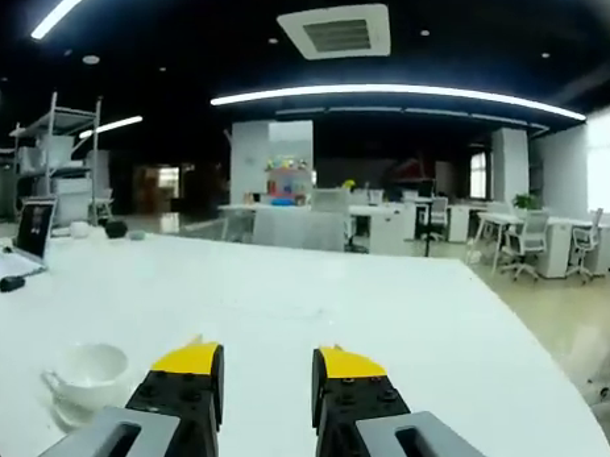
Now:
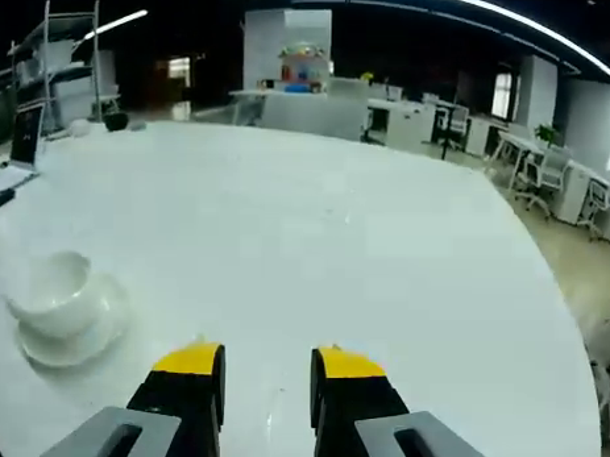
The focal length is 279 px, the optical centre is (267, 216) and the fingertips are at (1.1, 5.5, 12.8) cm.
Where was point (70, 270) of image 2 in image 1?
[104, 359]
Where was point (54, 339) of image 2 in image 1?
[90, 412]
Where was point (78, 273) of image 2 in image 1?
[115, 362]
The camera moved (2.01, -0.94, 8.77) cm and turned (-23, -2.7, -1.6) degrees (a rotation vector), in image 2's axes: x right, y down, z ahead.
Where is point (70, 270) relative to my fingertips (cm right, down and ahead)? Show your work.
Match in image 1: (104, 359)
Lens distortion: too large to triangulate
Depth by eye ≈ 25.0 cm
Right of the camera ≈ -21.9 cm
Down from the camera ≈ 6.0 cm
From the fingertips = (right, down, depth) - fingertips = (-21.9, 6.0, 25.0) - (1.1, 5.5, 12.8) = (-23.0, 0.5, 12.2) cm
Between the fingers? no
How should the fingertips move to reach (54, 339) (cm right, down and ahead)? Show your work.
Match in image 1: (90, 412)
Lens distortion: too large to triangulate
Depth by eye ≈ 20.1 cm
Right of the camera ≈ -21.6 cm
Down from the camera ≈ 12.4 cm
From the fingertips = (right, down, depth) - fingertips = (-21.6, 12.4, 20.1) - (1.1, 5.5, 12.8) = (-22.7, 6.9, 7.3) cm
Between the fingers? no
